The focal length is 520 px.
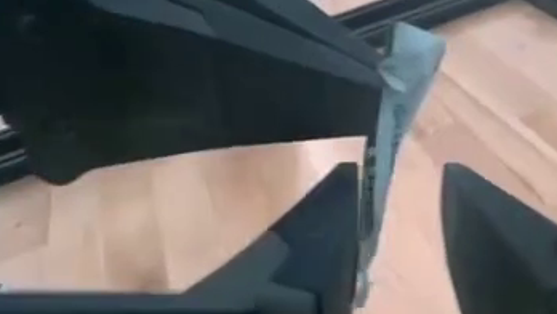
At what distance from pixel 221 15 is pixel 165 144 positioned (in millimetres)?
36

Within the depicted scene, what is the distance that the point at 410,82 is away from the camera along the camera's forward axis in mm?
104

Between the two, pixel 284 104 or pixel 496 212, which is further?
pixel 284 104

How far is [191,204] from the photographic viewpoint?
1.581ft

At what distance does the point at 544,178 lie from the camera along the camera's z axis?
403 millimetres

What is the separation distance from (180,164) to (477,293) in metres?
0.46

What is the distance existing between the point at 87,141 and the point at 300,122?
53 mm

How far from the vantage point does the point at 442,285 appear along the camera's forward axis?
0.36m

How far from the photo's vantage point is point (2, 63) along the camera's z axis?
0.11m

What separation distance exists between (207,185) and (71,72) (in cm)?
38.1

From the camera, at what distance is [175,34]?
0.11 m

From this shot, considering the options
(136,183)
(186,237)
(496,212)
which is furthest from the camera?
(136,183)

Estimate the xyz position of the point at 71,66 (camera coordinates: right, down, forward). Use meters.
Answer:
(-0.044, -0.020, 0.118)

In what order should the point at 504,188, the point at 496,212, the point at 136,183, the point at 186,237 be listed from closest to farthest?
the point at 496,212, the point at 504,188, the point at 186,237, the point at 136,183

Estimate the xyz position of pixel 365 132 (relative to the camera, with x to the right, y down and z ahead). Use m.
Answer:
(0.019, -0.005, 0.109)

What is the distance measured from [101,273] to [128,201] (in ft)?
0.25

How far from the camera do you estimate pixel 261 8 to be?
113 millimetres

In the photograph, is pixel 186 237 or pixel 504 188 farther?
pixel 186 237

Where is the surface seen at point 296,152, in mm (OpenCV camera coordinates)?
(19, -5, 500)

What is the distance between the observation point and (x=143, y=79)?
0.12 m

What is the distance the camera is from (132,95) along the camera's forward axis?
4.78 inches

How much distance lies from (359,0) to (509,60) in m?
0.24

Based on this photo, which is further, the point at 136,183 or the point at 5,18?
the point at 136,183
